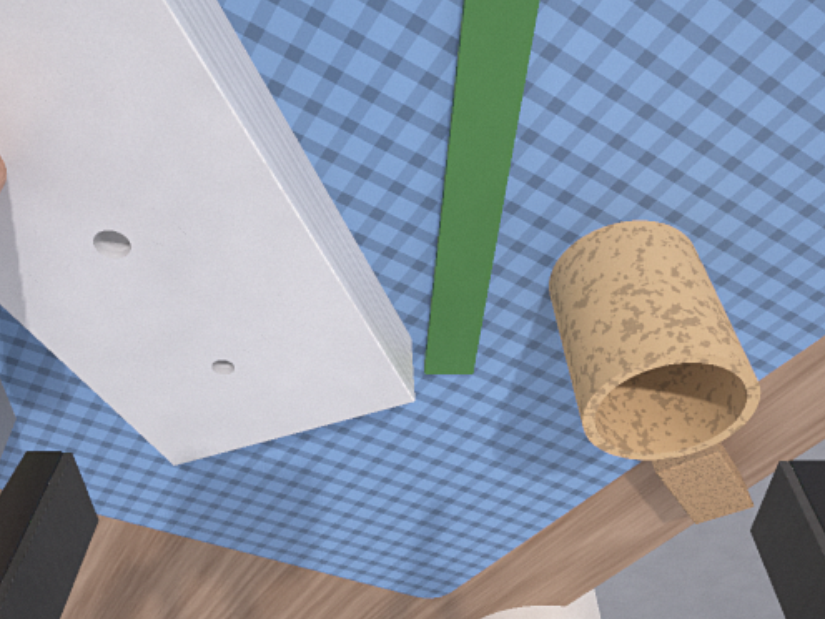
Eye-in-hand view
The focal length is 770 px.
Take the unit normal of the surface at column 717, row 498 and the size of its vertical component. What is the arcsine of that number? 90 degrees.
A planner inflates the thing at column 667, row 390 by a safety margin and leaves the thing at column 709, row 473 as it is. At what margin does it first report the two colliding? 3.0 inches.
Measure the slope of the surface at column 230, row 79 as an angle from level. 90 degrees.
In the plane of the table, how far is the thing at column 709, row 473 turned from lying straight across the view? 58 degrees.
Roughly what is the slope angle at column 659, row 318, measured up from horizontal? 90 degrees.
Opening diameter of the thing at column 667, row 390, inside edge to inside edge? 1.8 inches.
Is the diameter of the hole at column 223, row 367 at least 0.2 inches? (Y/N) Y.
